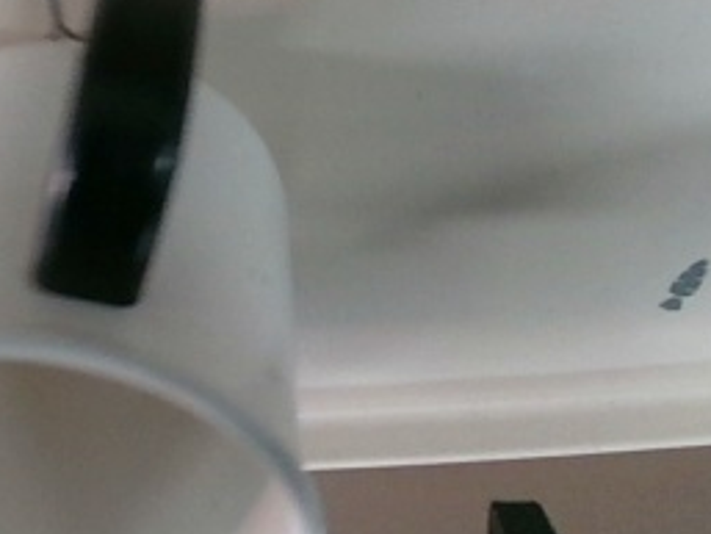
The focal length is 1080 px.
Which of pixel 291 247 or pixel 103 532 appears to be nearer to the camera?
pixel 103 532

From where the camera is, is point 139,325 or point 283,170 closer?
point 139,325

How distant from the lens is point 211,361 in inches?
6.02

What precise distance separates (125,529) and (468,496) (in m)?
0.13

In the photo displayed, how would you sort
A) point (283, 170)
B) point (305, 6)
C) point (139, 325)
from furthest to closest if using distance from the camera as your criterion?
1. point (283, 170)
2. point (305, 6)
3. point (139, 325)

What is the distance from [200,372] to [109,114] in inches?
1.49

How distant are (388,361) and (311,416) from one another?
0.084 feet

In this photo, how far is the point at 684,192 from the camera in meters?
0.24

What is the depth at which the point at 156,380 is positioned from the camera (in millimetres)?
145

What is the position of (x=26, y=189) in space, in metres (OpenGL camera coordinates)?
(-0.052, 0.012, -0.166)

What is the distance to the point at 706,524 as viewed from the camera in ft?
1.10

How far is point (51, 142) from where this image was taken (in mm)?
176

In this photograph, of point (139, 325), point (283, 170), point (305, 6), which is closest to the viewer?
point (139, 325)

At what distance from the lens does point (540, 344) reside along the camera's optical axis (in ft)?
0.90

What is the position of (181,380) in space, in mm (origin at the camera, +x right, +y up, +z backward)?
(-24, -15, -147)

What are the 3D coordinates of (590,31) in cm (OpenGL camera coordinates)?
(4.6, 4.7, -21.3)

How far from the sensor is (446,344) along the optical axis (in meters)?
0.27

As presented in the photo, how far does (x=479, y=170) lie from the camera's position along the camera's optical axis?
235 mm

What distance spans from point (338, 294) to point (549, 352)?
0.187 ft

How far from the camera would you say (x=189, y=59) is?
145 mm

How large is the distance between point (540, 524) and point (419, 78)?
0.10 meters

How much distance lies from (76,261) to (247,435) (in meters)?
0.04

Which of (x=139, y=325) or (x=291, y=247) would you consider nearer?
(x=139, y=325)
